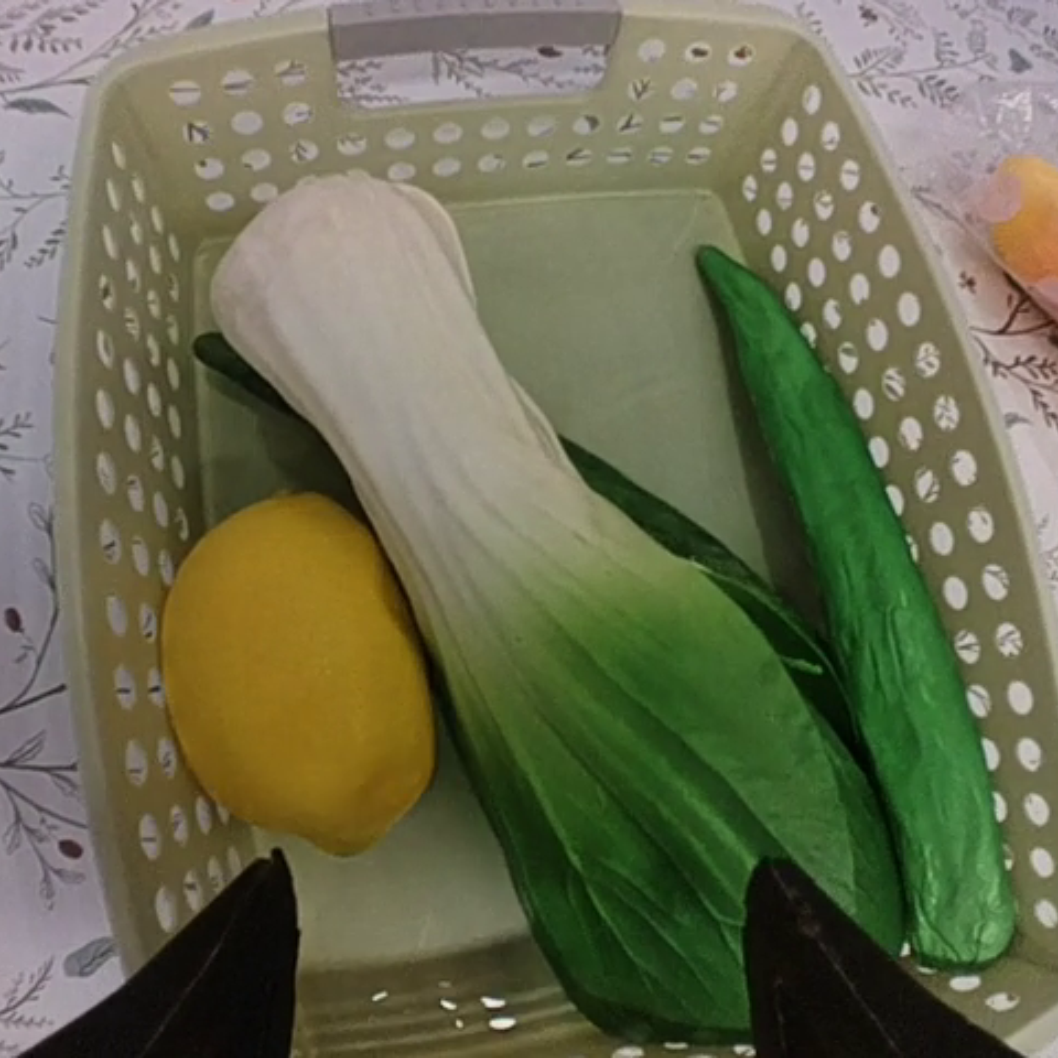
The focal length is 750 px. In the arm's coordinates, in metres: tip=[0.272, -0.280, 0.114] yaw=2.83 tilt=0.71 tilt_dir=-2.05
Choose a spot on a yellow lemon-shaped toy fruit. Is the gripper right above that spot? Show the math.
Yellow lemon-shaped toy fruit: pixel (294, 662)
Going straight down, the gripper lands at: (467, 806)
Offset right in the picture ≈ -0.040 m
Offset up in the picture ≈ 0.036 m
Picture right, in the arm's axes = (cos(yaw), sin(yaw)) = (cos(2.83), sin(2.83)) = (-0.952, 0.307)
Picture up, in the arm's axes = (-sin(yaw), cos(yaw)) = (-0.307, -0.952)
Move = offset right × picture right + offset up × picture up = -0.040 × (-0.952, 0.307) + 0.036 × (-0.307, -0.952) = (0.027, -0.047) m
Target = tip + move = (0.272, -0.280) + (0.027, -0.047) = (0.299, -0.327) m
Distance to move = √(0.027² + (-0.047)²) = 0.054 m
Lined up (within 0.02 m)? 0.054 ≥ 0.02, so no
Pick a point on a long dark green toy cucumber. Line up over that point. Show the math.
Long dark green toy cucumber: pixel (891, 649)
Going straight down, the gripper lands at: (467, 806)
Offset right in the picture ≈ 0.102 m
Offset up in the picture ≈ 0.038 m
Picture right, in the arm's axes = (cos(yaw), sin(yaw)) = (cos(2.83), sin(2.83)) = (-0.952, 0.307)
Picture up, in the arm's axes = (-sin(yaw), cos(yaw)) = (-0.307, -0.952)
Move = offset right × picture right + offset up × picture up = 0.102 × (-0.952, 0.307) + 0.038 × (-0.307, -0.952) = (-0.109, -0.005) m
Target = tip + move = (0.272, -0.280) + (-0.109, -0.005) = (0.163, -0.285) m
Distance to move = √((-0.109)² + (-0.005)²) = 0.109 m
Lined up already (within 0.02 m)? 0.109 ≥ 0.02, so no
